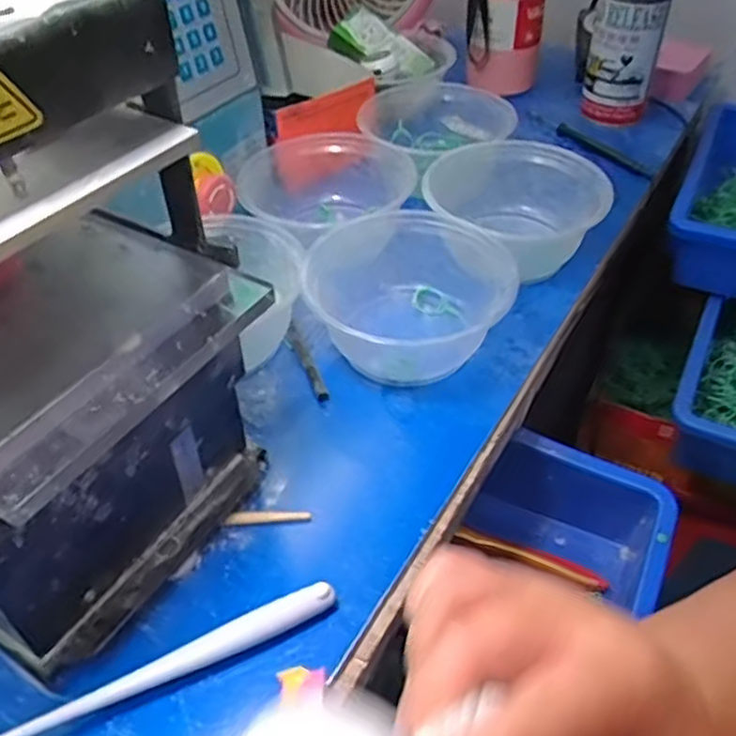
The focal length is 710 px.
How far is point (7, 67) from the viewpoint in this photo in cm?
20.2

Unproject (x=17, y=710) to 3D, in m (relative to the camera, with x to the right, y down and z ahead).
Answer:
(-0.158, 0.155, 0.319)

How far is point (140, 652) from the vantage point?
33.9cm

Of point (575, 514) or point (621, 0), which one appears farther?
point (621, 0)

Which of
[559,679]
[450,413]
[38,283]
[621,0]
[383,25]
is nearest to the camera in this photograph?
[559,679]

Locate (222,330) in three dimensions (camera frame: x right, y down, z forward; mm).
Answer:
(-59, -15, 289)

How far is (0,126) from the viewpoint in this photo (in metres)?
0.207

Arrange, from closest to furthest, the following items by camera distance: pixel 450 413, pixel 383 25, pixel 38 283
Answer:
pixel 38 283, pixel 450 413, pixel 383 25

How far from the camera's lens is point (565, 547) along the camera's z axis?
1.730 ft

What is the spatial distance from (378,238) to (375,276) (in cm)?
2.8

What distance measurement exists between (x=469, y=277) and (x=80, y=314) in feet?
0.930

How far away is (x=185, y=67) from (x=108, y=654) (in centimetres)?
37.5

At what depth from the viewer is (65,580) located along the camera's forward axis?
314mm

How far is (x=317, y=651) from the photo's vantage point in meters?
0.338

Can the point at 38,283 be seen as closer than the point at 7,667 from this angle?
Yes

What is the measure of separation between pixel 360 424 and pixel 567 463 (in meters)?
0.160

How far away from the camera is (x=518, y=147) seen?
0.570m

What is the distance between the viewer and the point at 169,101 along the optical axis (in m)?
0.264

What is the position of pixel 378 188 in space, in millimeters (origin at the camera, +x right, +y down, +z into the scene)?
(9, -150, 590)

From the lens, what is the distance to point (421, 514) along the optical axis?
0.390 m

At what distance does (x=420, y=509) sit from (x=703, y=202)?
1.866ft

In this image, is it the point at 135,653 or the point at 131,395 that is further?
the point at 135,653

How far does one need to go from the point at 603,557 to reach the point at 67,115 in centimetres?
46.2
